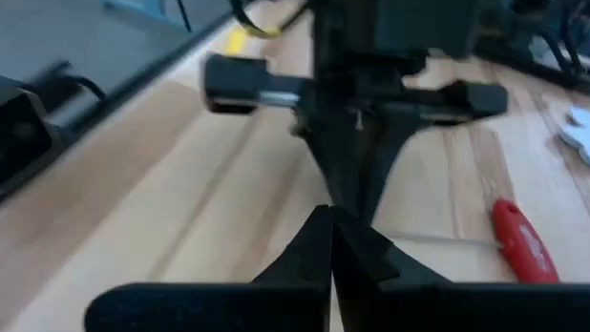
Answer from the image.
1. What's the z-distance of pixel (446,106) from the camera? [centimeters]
The range from the camera to pixel (446,106) is 17.8 cm.
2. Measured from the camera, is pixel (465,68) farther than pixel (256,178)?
yes
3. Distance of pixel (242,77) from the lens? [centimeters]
Judging by eye, pixel (242,77) is 14.9 cm from the camera.
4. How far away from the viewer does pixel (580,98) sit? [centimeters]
The depth of pixel (580,98) is 42.8 cm.
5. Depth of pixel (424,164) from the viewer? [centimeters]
The image puts pixel (424,164) at a depth of 26.0 cm.
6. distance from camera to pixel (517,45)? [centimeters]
Looking through the camera, pixel (517,45) is about 43.7 cm away.
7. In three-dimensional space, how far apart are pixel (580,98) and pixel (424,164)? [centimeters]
Measured point to point, pixel (580,98) and pixel (424,164) are 35.5 cm apart.
